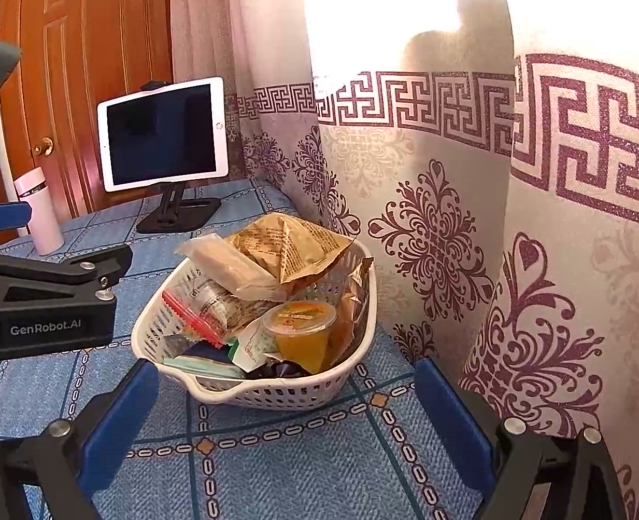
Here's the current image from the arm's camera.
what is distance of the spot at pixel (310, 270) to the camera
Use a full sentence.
The distance between the lens and the spot at pixel (310, 270) is 22.2 centimetres.
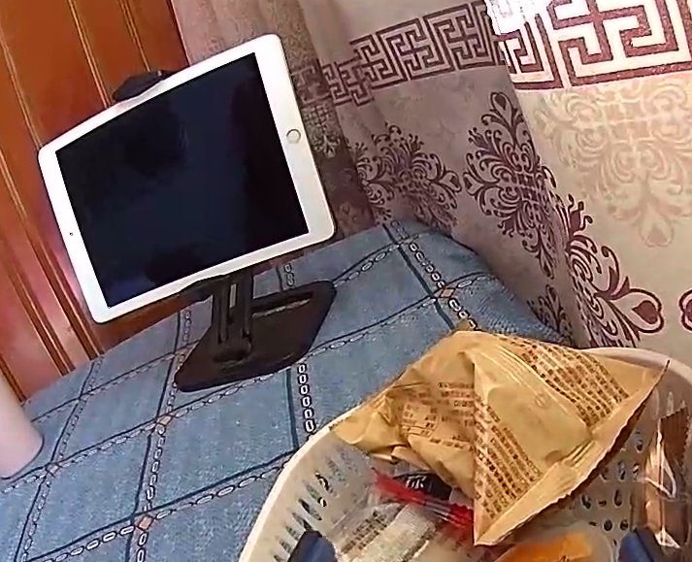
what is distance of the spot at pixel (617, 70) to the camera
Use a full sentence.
The distance between the lens and the spot at pixel (617, 70) is 18.2 centimetres.
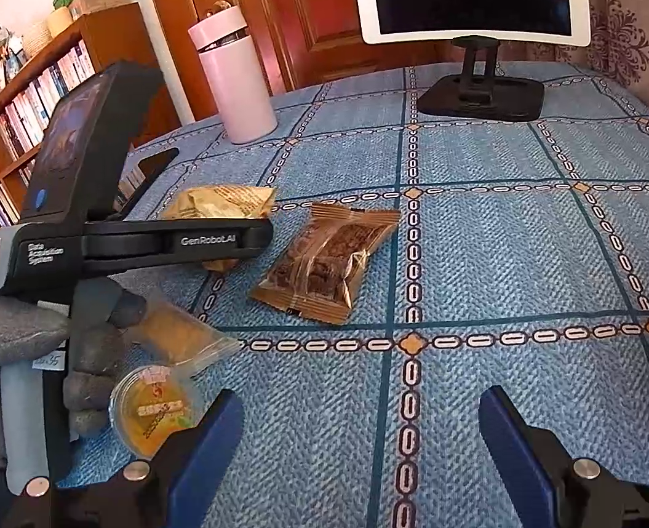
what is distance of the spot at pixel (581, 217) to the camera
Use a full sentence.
The distance between the lens and the spot at pixel (581, 217) is 19.7 centimetres.
